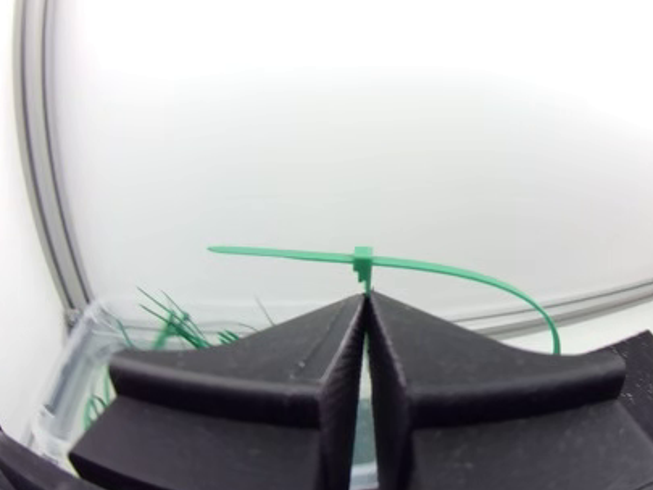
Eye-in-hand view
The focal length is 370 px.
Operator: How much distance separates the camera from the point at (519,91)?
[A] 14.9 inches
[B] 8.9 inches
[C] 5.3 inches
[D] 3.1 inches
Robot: [A] 14.9 inches
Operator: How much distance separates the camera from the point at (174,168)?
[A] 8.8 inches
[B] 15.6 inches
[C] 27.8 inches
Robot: [B] 15.6 inches
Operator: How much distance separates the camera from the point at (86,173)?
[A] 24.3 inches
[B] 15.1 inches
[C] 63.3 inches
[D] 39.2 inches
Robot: [B] 15.1 inches
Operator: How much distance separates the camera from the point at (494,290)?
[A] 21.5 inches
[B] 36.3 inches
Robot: [A] 21.5 inches
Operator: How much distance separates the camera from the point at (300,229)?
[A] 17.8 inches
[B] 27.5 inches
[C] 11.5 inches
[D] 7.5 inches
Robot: [A] 17.8 inches
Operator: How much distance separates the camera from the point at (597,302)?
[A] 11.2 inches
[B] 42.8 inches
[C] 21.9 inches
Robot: [C] 21.9 inches
